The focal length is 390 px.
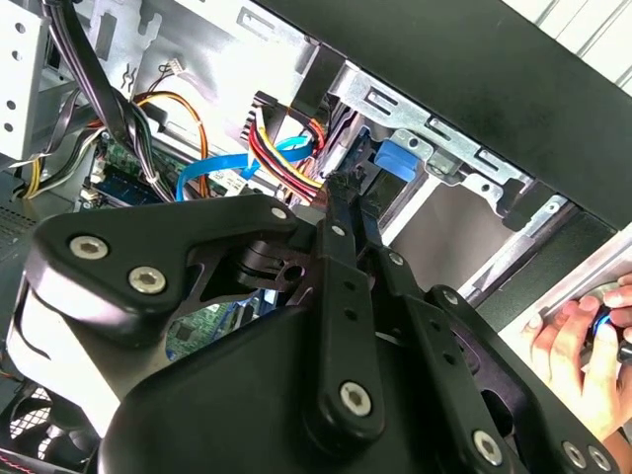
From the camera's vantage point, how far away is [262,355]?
0.07 meters

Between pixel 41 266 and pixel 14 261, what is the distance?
29.4cm

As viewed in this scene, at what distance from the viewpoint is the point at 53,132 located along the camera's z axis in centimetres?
23.2

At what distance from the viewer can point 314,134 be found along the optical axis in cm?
21.8

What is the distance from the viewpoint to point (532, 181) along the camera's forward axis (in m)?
0.14

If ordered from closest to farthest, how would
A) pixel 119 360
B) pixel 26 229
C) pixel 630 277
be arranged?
pixel 119 360
pixel 26 229
pixel 630 277

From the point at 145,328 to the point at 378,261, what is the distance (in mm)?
72

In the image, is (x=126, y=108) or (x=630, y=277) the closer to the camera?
(x=126, y=108)

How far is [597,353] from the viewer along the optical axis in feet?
1.10

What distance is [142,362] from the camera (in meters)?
0.07

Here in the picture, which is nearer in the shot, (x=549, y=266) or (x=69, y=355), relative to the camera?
(x=69, y=355)

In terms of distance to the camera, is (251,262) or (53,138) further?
(53,138)

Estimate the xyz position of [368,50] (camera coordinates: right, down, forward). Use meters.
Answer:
(0.017, -0.057, 0.121)

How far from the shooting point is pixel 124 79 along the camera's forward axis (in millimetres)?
242

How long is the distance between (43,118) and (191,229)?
0.20m

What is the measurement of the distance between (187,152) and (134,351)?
10.91 inches

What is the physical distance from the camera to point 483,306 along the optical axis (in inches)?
6.69

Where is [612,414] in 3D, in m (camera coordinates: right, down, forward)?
(0.274, 0.164, 0.355)

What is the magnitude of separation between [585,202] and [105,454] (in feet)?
0.53

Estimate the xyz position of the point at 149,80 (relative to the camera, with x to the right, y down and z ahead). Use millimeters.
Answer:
(-122, -115, 288)

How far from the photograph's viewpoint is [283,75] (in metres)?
0.13

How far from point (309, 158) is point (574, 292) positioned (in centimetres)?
30.8

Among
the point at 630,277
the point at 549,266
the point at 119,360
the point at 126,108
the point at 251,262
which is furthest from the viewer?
the point at 630,277
